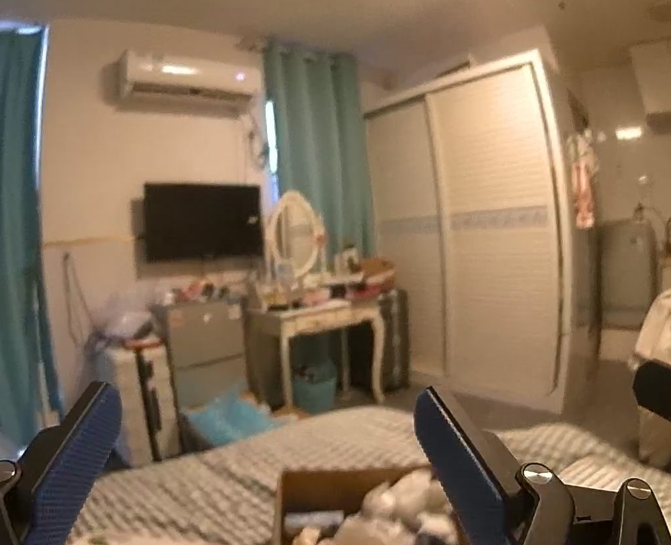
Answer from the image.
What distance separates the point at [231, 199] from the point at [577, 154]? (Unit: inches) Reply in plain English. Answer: Taking depth into account, the point at [231, 199] and the point at [577, 154] are 87.5 inches apart.
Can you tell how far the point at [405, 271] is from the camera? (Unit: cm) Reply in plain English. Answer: From the lens, the point at [405, 271] is about 292.4 centimetres away.
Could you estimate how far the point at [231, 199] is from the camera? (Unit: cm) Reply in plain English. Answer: Looking through the camera, the point at [231, 199] is about 230.3 centimetres away.
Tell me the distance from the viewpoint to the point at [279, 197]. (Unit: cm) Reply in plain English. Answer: Measured from the camera, the point at [279, 197] is 255.0 centimetres away.
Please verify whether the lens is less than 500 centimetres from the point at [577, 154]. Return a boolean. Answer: True
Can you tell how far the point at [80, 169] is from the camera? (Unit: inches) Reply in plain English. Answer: In this image, the depth of the point at [80, 169] is roughly 70.6 inches.
